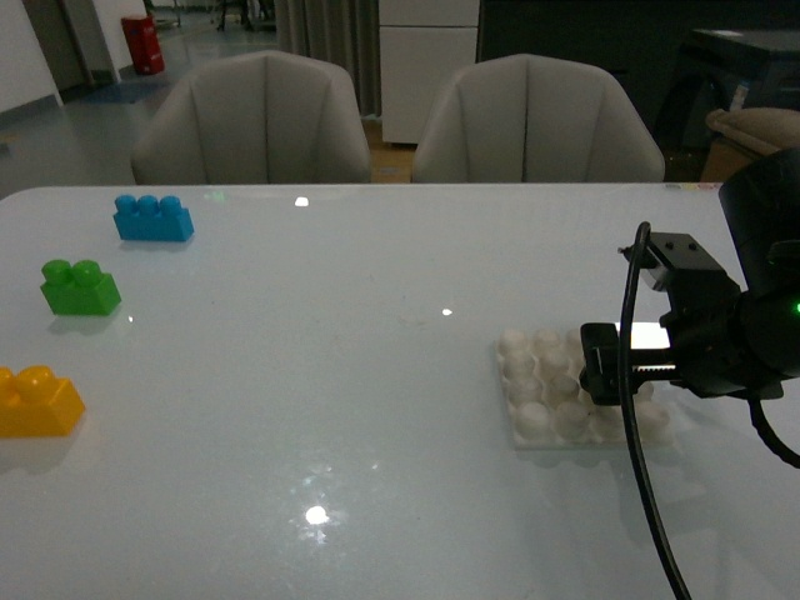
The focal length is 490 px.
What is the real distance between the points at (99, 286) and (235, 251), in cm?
21.6
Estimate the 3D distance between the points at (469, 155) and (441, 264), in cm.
45.9
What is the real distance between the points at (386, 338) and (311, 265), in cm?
20.8
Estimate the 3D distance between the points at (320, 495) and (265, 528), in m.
0.04
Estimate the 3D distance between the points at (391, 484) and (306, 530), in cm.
7.1
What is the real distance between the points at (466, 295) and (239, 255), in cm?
38.1
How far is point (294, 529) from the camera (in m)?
0.34
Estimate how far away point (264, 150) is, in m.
1.04
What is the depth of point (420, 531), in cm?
34.2
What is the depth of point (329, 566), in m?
0.32
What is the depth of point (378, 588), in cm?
31.6
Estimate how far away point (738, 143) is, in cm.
160.8
